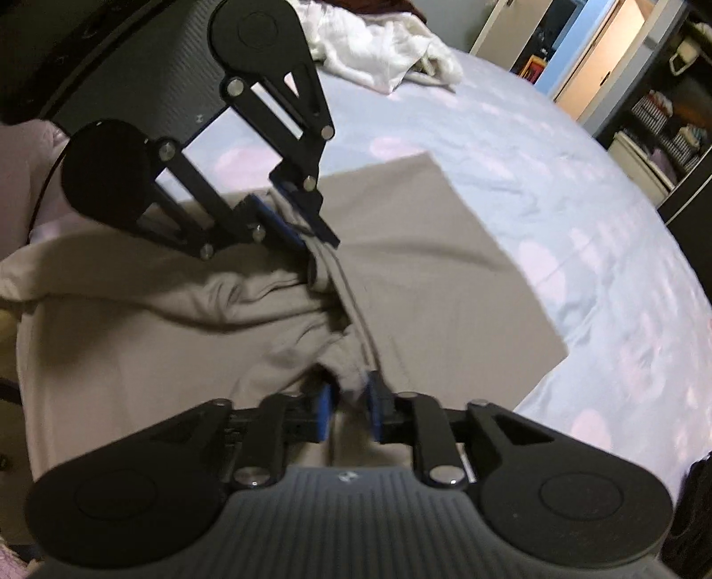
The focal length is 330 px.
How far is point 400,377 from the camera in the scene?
15.4 cm

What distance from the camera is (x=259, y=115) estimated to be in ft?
0.398

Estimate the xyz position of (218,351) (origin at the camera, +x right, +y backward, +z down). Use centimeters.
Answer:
(-6.8, -16.1, 2.6)

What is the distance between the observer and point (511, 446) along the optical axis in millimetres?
61

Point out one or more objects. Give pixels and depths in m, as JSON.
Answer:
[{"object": "tan cloth", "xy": [423, 276], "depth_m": 0.207}, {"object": "bed", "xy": [579, 232], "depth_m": 0.384}]

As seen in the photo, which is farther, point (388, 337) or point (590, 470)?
point (388, 337)

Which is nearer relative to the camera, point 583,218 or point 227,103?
point 227,103

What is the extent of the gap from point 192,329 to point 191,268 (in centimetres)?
3.4

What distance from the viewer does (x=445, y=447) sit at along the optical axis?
0.216ft

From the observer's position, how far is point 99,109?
81 mm

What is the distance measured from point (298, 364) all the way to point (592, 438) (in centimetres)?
25.0

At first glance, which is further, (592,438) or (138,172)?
(592,438)

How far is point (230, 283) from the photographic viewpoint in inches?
6.72

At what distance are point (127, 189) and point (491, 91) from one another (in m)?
0.842

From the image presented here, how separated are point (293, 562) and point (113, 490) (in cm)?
3.6

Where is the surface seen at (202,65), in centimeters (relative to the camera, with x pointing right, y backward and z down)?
(-5.8, -9.8, -9.3)

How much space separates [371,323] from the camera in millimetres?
163

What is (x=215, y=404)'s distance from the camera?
0.287ft
